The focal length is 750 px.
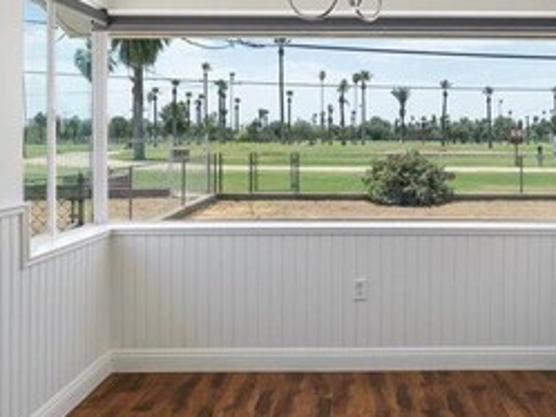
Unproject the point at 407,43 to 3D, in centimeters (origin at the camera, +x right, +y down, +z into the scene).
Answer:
(82, -105, 459)

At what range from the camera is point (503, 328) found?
4.32 metres

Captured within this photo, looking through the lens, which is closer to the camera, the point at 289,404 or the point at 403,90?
the point at 289,404

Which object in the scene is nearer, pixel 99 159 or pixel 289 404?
pixel 289 404

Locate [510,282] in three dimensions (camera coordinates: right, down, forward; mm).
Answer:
(1361, 426, 4296)

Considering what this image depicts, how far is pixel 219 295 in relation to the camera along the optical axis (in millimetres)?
4452

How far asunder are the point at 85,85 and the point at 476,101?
2379 millimetres

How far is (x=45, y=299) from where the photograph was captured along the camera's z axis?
3.63 meters

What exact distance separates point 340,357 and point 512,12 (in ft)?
7.47

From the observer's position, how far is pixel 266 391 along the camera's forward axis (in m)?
4.11

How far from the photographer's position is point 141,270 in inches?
177

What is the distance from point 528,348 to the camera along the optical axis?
14.1 feet

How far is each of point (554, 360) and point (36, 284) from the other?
2.83 meters

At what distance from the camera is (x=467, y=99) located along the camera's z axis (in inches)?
182

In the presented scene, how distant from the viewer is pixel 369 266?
173 inches

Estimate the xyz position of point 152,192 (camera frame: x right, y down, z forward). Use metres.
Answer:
(-0.74, -0.11, 4.66)

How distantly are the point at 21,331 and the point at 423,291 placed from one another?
2168 millimetres

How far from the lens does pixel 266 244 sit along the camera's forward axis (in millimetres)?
4424

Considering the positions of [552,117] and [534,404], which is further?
[552,117]

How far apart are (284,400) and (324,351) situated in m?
0.54

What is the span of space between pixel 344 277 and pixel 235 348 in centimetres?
75
